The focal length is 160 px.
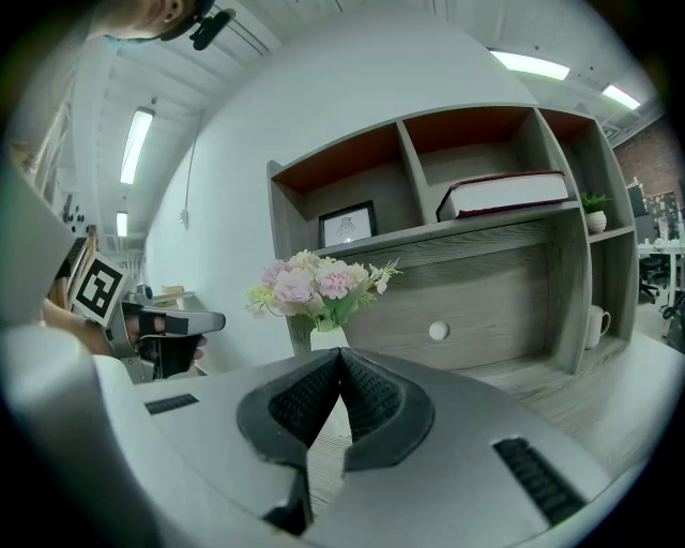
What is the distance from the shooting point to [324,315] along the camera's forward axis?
8.16 inches

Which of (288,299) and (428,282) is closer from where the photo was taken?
(288,299)

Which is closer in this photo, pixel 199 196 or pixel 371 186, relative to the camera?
pixel 371 186

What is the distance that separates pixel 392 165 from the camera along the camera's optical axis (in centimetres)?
35.4

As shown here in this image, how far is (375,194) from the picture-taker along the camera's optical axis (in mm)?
377

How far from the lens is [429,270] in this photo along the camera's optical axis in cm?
34.1

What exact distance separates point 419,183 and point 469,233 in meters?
0.16

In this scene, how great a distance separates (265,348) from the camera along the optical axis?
0.60 m

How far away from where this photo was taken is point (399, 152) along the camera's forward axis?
0.31 metres

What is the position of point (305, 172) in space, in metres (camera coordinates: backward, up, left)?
(-0.354, 0.241, 0.091)

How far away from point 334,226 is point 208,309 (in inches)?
37.75

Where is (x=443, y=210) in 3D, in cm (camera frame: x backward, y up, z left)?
(-26.0, 11.3, -18.5)

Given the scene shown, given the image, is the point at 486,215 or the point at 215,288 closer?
the point at 486,215

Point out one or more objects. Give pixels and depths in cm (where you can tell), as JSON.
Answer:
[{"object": "white vase", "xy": [329, 340], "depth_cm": 21.7}, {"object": "book", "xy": [502, 196]}]

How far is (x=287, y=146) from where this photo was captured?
0.50 meters

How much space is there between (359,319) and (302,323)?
0.487 feet

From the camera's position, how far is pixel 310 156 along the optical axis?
29.8 cm

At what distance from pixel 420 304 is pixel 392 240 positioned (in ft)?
0.63
